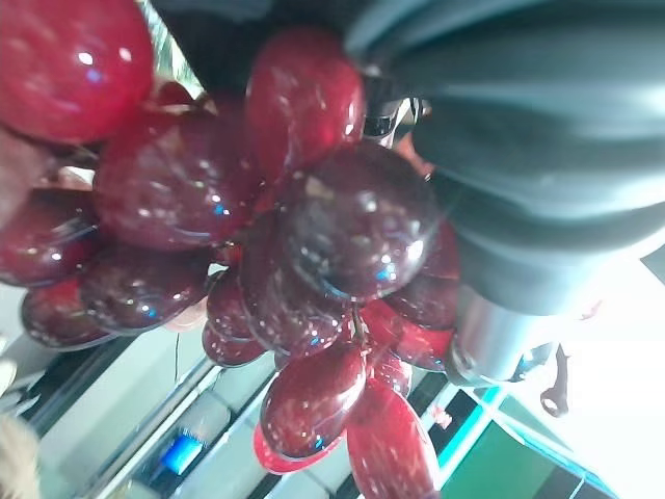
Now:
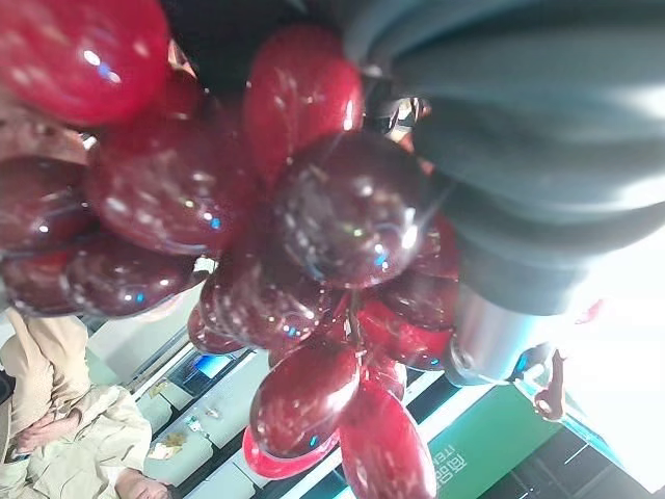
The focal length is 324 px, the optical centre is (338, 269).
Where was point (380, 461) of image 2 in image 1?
moved
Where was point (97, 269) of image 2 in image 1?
moved
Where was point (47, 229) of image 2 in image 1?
moved
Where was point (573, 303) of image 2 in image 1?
on the gripper
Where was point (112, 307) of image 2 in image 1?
on the gripper
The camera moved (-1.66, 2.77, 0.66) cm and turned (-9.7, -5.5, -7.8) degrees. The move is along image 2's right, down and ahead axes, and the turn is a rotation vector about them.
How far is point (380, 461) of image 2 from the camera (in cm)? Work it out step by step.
In image 1: it moved, so can't triangulate
Depth ~ 8.4 cm
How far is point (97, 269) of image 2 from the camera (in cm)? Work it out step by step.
In image 1: it moved, so can't triangulate
Depth ~ 7.4 cm
